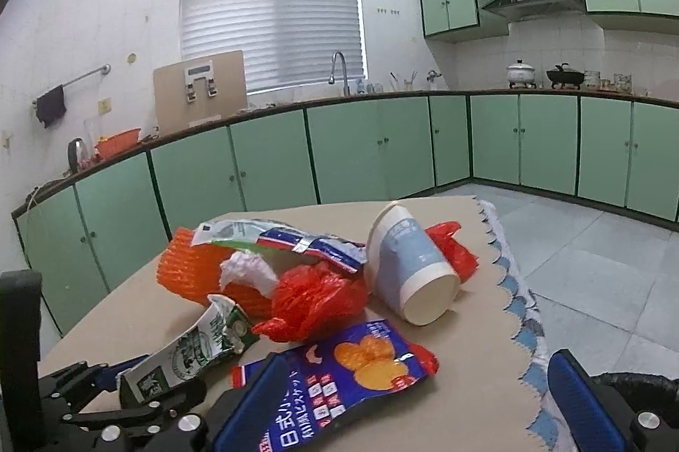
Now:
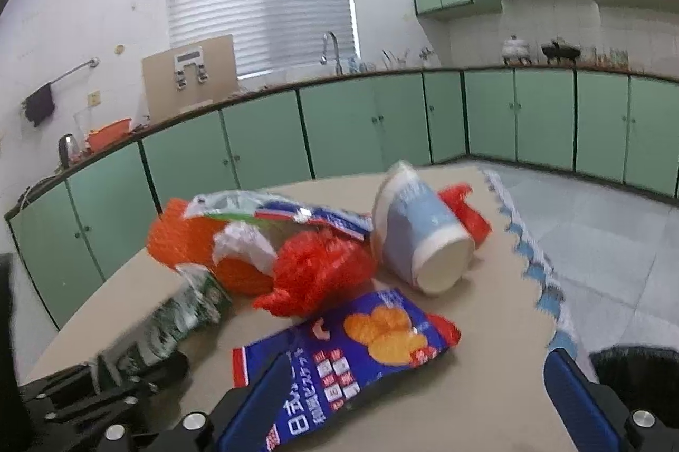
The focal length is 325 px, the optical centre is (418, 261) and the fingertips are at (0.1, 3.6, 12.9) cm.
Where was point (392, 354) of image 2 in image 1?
[375, 380]
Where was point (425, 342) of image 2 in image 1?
[406, 371]
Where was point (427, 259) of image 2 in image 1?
[413, 294]
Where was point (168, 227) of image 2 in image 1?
[176, 254]
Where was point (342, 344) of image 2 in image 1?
[331, 369]
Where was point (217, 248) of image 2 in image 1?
[223, 274]
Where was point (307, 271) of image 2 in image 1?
[303, 301]
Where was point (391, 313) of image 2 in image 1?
[378, 343]
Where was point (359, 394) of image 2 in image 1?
[344, 414]
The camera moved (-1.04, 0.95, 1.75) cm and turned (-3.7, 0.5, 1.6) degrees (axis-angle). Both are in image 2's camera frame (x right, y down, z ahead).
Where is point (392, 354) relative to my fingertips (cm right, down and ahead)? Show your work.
In image 1: (375, 380)
Lens distortion: small
Corrected for the turn = (375, 380) rotated by (3.7, -0.5, -1.6) degrees = (376, 358)
Disparity in x = 376 − 392 = -16 px
Pixels from centre = 376 − 418 = -42 px
Depth = (focal length × move right − pixels from centre × move ahead) / disparity = (325 × (-1.04) − (-42) × 1.75) / (-16) = (-338 − (-73.5)) / (-16) = -264.5 / (-16) = 16.5 cm
Right of the camera ≈ -1.3 cm
Down from the camera ≈ 4.9 cm
Offset = (right, down, depth) − fingertips = (-1.3, 4.9, 16.5) − (0.1, 3.6, 12.9) = (-1.4, 1.3, 3.6) cm
Would the fingertips close on that exact spot? no
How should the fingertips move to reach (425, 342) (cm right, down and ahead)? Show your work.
In image 1: (406, 371)
Lens distortion: small
Corrected for the turn = (406, 371) rotated by (3.7, -0.5, -1.6) degrees = (406, 348)
Disparity in x = 406 − 425 = -19 px
Pixels from centre = 406 − 418 = -12 px
Depth = (focal length × move right − pixels from centre × move ahead) / disparity = (325 × (-1.04) − (-12) × 1.75) / (-19) = (-338 − (-21)) / (-19) = -317 / (-19) = 16.7 cm
Right of the camera = (x − centre x) × depth / focal length = (425 − 418) × 16.7 / 325 = 0.4 cm
Down from the camera = (y − centre y) × depth / focal length = (342 − 261) × 16.7 / 325 = 4.2 cm
Offset = (right, down, depth) − fingertips = (0.4, 4.2, 16.7) − (0.1, 3.6, 12.9) = (0.3, 0.6, 3.8) cm
Would the fingertips close on that exact spot? no
